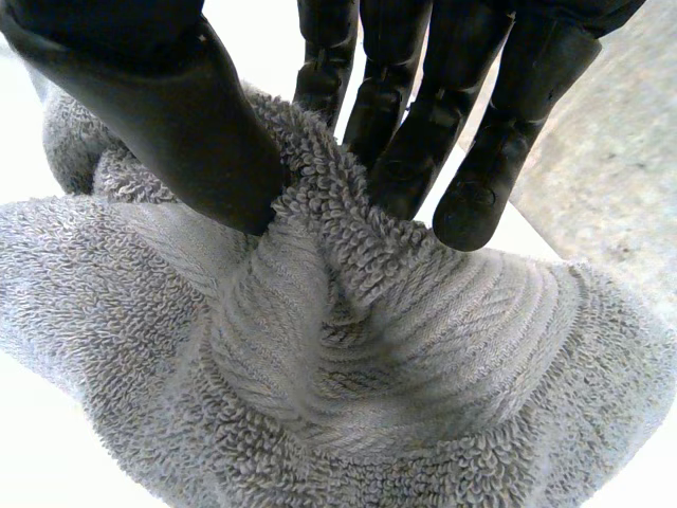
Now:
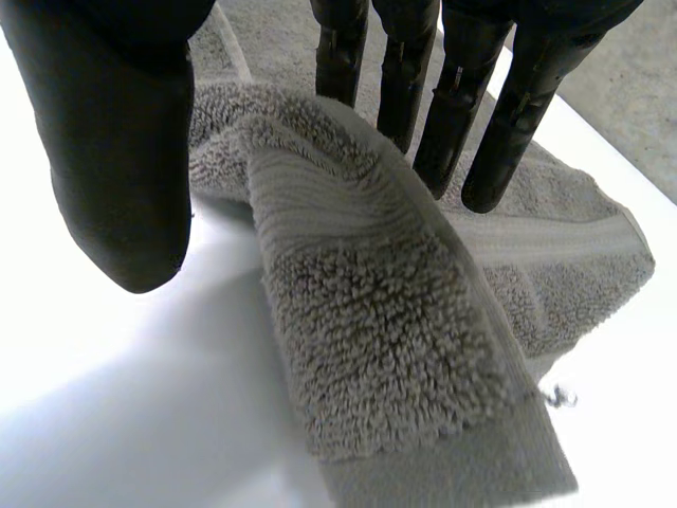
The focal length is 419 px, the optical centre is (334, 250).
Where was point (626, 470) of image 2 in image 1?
out of view
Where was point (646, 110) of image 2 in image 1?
[592, 238]
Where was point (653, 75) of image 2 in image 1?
[595, 209]
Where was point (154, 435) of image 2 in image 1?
out of view
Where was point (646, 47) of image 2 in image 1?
[589, 185]
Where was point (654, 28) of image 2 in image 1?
[594, 171]
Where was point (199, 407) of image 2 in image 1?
out of view
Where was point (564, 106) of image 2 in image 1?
[523, 226]
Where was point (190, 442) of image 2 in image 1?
out of view
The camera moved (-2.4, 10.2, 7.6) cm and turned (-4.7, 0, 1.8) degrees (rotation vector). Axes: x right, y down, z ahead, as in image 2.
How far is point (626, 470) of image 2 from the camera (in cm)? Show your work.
Match in image 1: out of view, so can't triangulate
Depth ~ 27.6 cm
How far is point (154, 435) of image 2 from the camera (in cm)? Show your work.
Match in image 1: out of view, so can't triangulate
Depth ~ 20.5 cm
